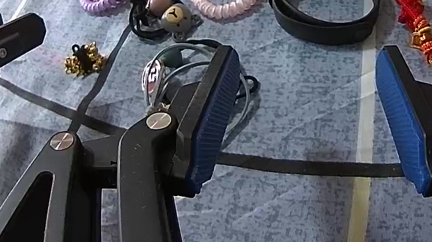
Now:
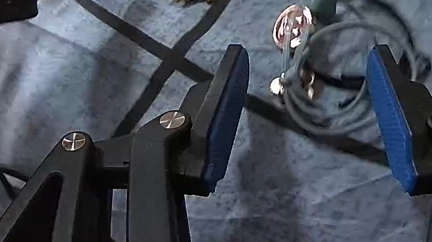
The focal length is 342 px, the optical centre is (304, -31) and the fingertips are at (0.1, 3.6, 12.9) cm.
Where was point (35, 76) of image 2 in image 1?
out of view
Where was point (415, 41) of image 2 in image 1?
[246, 64]
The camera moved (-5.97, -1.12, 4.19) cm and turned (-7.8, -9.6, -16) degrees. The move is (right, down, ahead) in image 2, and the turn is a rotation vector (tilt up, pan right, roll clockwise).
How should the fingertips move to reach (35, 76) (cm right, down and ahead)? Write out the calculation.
In image 1: out of view, so can't triangulate
Depth ≈ 12.2 cm
Right of the camera ≈ -13.1 cm
Down from the camera ≈ 5.2 cm
Offset = (right, down, depth) − fingertips = (-13.1, 5.2, 12.2) − (0.1, 3.6, 12.9) = (-13.2, 1.6, -0.7) cm
Between the fingers? no
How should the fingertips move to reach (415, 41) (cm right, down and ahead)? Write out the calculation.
In image 1: (246, 64)
Lens distortion: too large to triangulate
Depth ≈ 14.2 cm
Right of the camera ≈ 4.8 cm
Down from the camera ≈ 3.1 cm
Offset = (right, down, depth) − fingertips = (4.8, 3.1, 14.2) − (0.1, 3.6, 12.9) = (4.7, -0.5, 1.3) cm
Between the fingers? maybe
